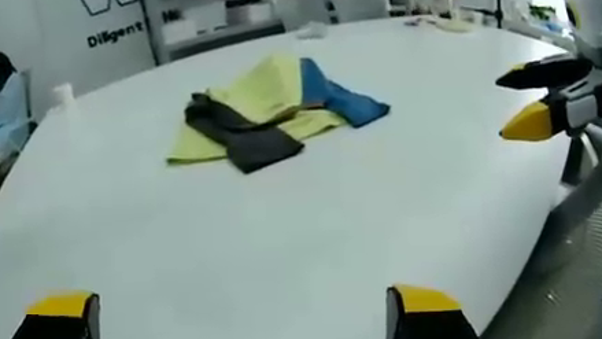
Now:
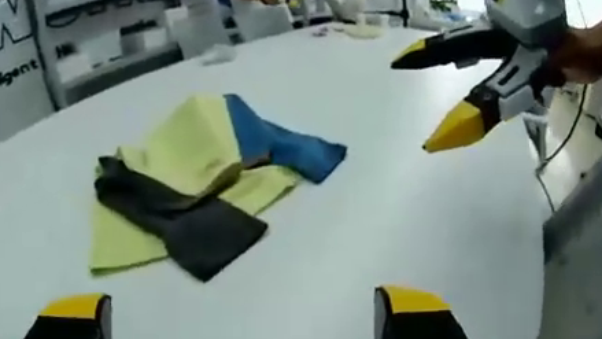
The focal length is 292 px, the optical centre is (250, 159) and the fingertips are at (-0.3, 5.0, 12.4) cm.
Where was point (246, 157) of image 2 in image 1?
[305, 102]
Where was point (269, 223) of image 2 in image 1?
[306, 144]
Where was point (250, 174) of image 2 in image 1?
[305, 114]
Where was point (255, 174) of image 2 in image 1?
[309, 115]
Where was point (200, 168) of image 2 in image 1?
[267, 107]
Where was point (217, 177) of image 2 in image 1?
[278, 113]
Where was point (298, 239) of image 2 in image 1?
[329, 162]
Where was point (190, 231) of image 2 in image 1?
[247, 143]
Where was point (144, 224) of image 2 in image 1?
[214, 136]
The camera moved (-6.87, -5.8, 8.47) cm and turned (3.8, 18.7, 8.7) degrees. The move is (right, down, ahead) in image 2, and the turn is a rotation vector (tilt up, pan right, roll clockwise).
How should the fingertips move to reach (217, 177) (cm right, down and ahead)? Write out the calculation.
In image 1: (278, 113)
Lens distortion: small
Corrected for the turn = (278, 113) rotated by (-3.8, -18.7, -8.7) degrees = (176, 135)
Disparity in y = 135 - 177 = -42 px
Pixels from centre = 135 - 159 = -24 px
Depth = (focal length * move down - pixels from centre * move ahead) / disparity = (292 * (-5.8) - (-24) * 8.47) / (-42) = (-1693.6 - (-203.28)) / (-42) = -1490.32 / (-42) = 35.5 cm
Right of the camera = (x - centre x) * depth / focal length = (217 - 250) * 35.5 / 292 = -4.0 cm
Down from the camera = (y - centre y) * depth / focal length = (177 - 159) * 35.5 / 292 = 2.2 cm
Offset = (right, down, depth) - fingertips = (-4.0, 2.2, 35.5) - (-0.3, 5.0, 12.4) = (-3.7, -2.8, 23.1) cm
Between the fingers? no
